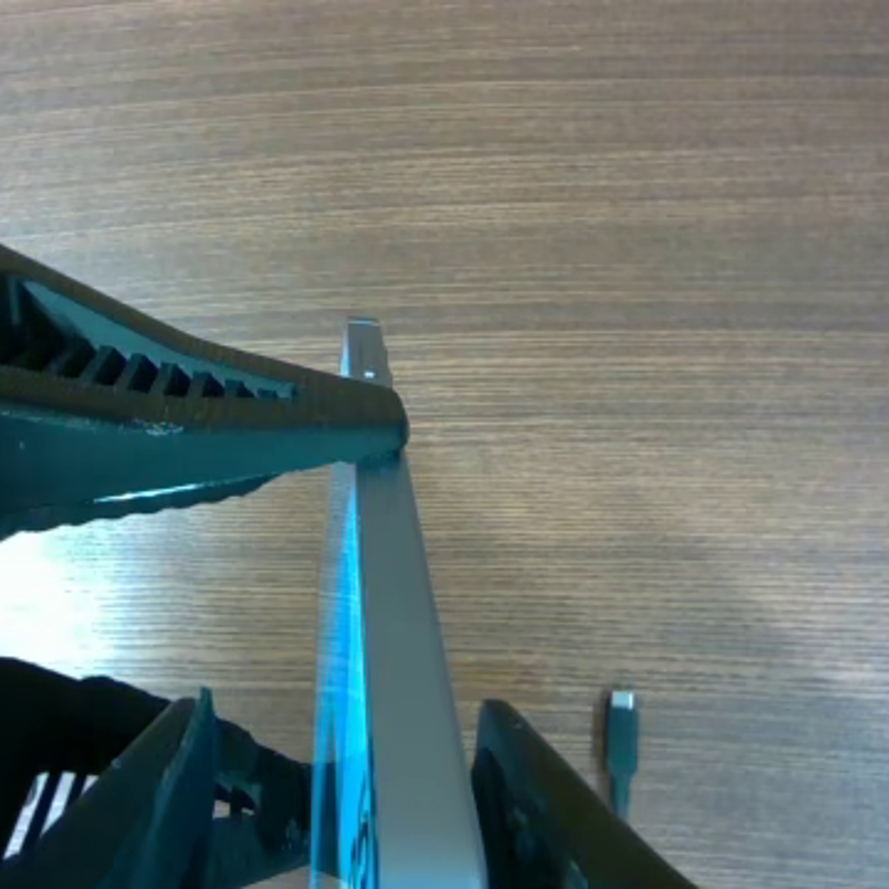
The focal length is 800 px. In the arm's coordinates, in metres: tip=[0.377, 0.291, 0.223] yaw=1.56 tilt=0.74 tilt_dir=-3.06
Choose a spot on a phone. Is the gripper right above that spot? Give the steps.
Phone: at (388, 667)
Where the gripper would land: (390, 709)
Gap right in the image ~ 0.006 m
Gap up in the image ~ 0.007 m
Image right, in the arm's axes = (cos(yaw), sin(yaw)) = (cos(1.56), sin(1.56)) = (0.011, 1.000)
Image up, in the arm's axes = (-sin(yaw), cos(yaw)) = (-1.000, 0.011)
Move = gap right * image right + gap up * image up = 0.006 * (0.011, 1.000) + 0.007 * (-1.000, 0.011) = (-0.007, 0.006) m
Target = tip + move = (0.377, 0.291) + (-0.007, 0.006) = (0.370, 0.297) m
Length of the move = sqrt((-0.007)**2 + 0.006**2) = 0.009 m
Lined up (within 0.02 m)? 0.009 < 0.02, so yes
